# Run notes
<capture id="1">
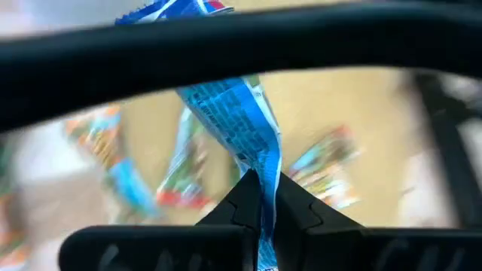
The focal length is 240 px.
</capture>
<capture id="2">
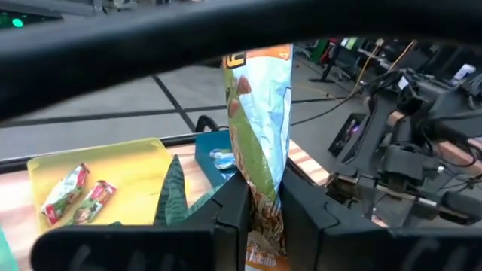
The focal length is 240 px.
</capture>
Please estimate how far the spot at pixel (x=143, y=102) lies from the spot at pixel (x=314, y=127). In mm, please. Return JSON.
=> {"result_mm": 1965}
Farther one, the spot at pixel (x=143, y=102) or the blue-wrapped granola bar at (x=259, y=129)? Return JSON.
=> {"result": "spot at pixel (x=143, y=102)"}
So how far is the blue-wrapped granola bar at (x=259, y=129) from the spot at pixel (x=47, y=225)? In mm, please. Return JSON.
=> {"result_mm": 513}
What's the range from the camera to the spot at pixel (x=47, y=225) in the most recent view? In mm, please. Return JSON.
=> {"result_mm": 426}
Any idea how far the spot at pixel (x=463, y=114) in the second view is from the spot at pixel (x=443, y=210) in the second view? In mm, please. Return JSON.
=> {"result_mm": 137}
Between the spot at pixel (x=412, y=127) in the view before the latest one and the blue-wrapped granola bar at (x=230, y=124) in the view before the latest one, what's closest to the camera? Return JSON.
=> {"result": "blue-wrapped granola bar at (x=230, y=124) in the view before the latest one"}
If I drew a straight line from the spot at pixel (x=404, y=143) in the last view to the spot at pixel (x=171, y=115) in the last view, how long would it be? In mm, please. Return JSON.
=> {"result_mm": 2134}
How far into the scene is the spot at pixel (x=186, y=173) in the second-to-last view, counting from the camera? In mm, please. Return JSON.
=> {"result_mm": 216}
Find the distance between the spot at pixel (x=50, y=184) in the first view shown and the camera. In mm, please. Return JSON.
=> {"result_mm": 188}
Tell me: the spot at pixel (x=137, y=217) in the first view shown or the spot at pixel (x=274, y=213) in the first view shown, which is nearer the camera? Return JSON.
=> {"result": "spot at pixel (x=274, y=213) in the first view shown"}
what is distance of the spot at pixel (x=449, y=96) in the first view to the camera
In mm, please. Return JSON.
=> {"result_mm": 350}
